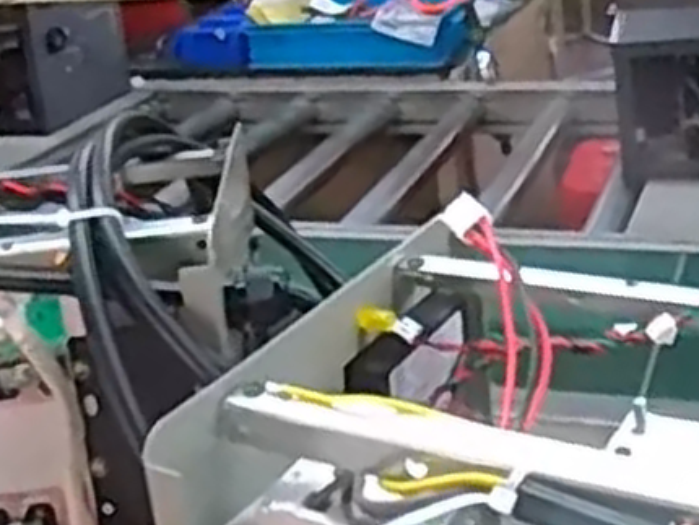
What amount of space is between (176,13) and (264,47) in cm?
47.2

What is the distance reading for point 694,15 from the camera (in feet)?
4.782

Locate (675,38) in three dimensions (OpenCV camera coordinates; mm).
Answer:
(406, -278, 1456)

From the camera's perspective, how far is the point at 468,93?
78.93 inches

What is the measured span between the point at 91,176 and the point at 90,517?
175 mm

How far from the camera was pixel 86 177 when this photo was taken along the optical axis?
1.867 feet

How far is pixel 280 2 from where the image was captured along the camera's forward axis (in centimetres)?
225.9

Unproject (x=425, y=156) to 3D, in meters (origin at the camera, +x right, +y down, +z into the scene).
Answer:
(0.111, -0.156, 1.744)

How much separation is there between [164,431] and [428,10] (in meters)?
1.791

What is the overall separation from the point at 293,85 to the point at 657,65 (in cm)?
81.6

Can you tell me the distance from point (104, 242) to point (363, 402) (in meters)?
0.191

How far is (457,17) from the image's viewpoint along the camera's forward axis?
212.8 centimetres

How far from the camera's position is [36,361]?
57.5cm

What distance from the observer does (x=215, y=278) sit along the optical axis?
0.546 m

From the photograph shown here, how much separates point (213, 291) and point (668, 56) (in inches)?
41.74

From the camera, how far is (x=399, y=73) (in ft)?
6.748

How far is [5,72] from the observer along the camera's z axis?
204.3 centimetres

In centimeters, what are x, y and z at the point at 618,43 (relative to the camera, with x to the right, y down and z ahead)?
(33.6, -27.4, 146.5)
